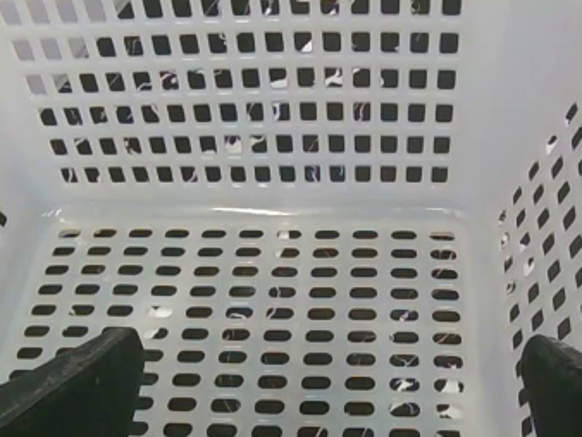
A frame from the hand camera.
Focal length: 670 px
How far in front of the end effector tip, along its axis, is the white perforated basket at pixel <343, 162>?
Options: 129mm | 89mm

129mm

